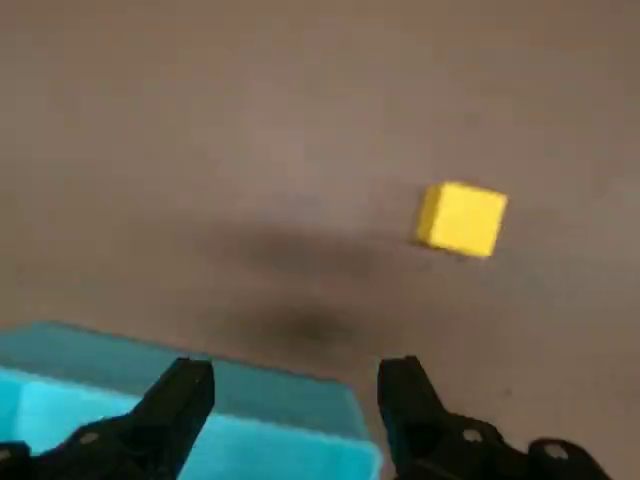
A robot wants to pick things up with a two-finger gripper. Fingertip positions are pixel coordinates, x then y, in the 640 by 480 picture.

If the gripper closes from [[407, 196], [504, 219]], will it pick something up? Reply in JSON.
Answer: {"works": true}

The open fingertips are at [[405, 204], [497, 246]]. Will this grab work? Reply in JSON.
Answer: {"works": true}

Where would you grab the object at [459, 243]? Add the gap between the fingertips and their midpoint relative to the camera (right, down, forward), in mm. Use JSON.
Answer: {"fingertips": [[409, 203], [496, 235]], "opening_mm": 80, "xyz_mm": [109, -21, 323]}

